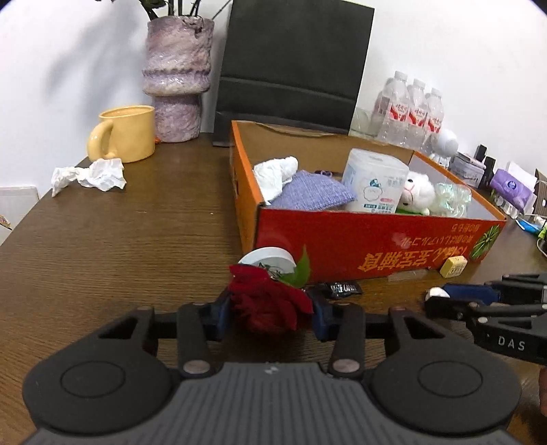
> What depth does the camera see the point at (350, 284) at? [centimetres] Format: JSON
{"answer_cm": 19.9}
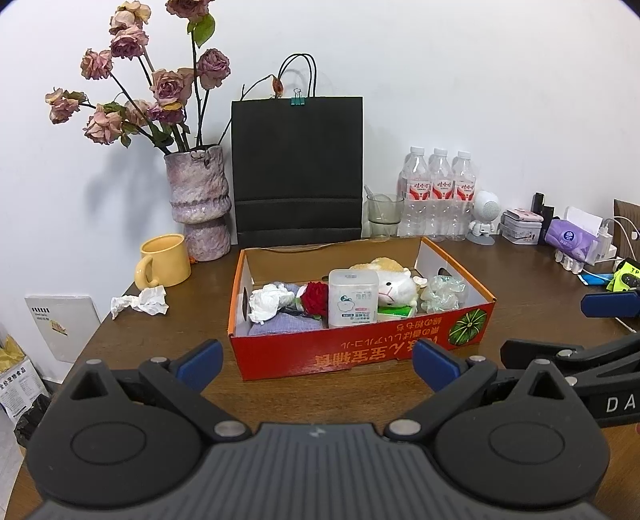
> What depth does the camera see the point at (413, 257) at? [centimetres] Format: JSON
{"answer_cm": 54.7}
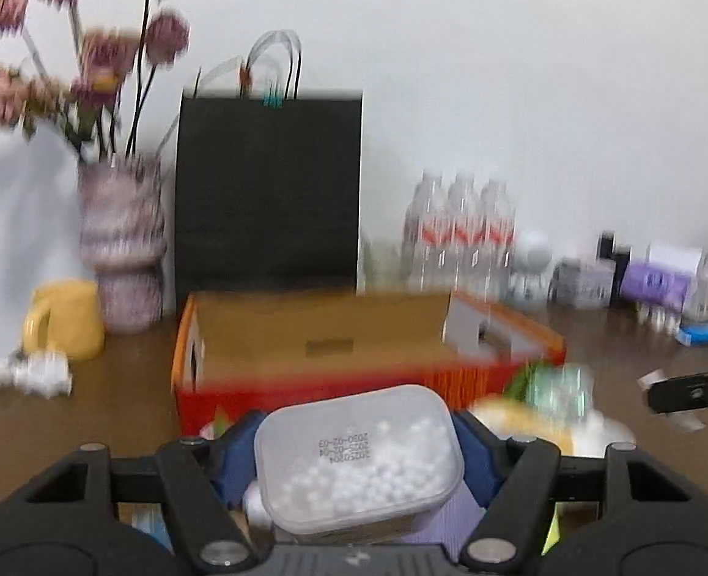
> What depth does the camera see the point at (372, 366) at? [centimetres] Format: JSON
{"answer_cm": 51.3}
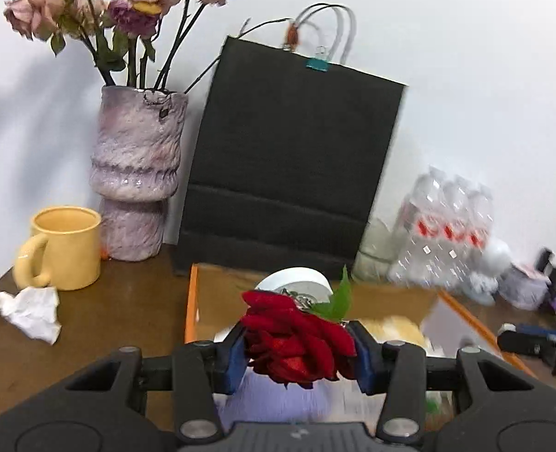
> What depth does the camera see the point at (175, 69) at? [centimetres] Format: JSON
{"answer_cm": 48.8}
